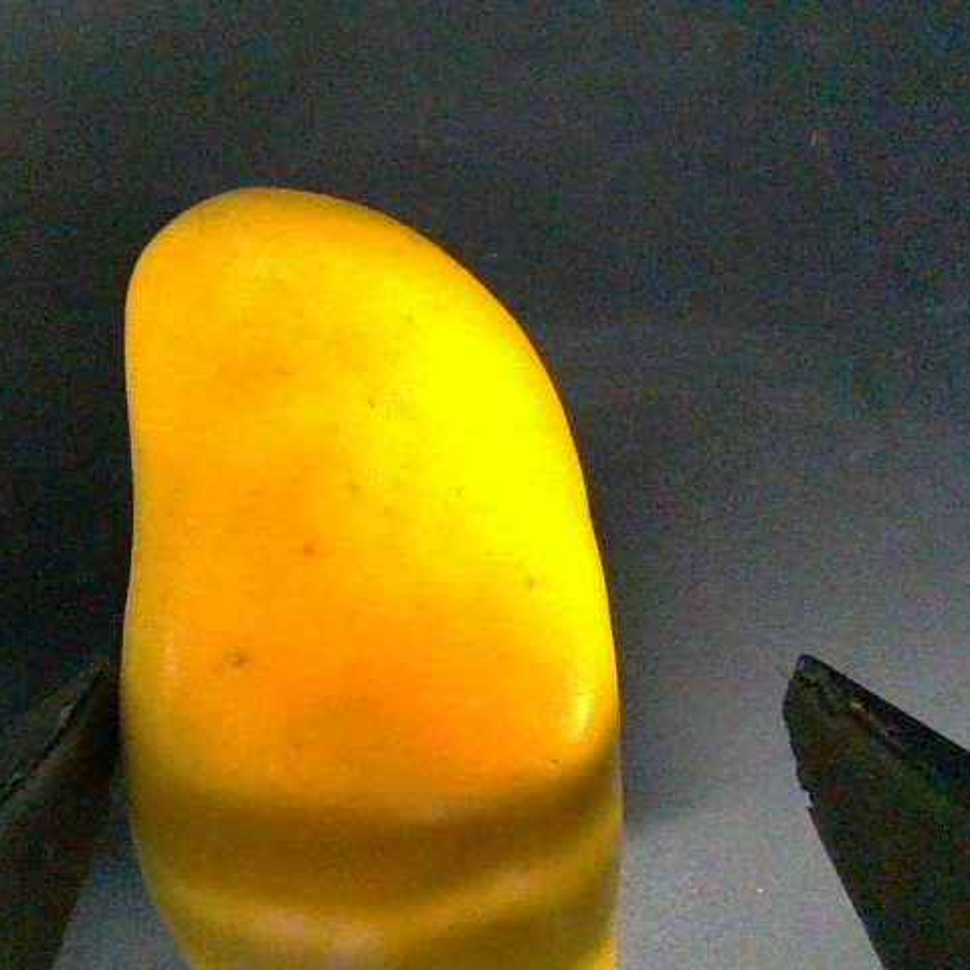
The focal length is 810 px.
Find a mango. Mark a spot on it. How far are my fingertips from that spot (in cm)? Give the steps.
Where the fingertips would meet: at (432, 675), depth: about 10.0 cm
Mango: at (368, 587), depth: about 7.9 cm
Forward = object depth - fingertip depth = 7.9 - 10.0 = -2.1 cm
Right of the fingertips: about -0.8 cm
Down from the fingertips: about -1.3 cm
Straight-line distance = sqrt(forward^2 + right^2 + down^2) = sqrt((-2.1)^2 + (-0.8)^2 + (-1.3)^2) = 2.6 cm
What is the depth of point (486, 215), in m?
0.146
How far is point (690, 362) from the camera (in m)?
0.146
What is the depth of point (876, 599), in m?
0.143
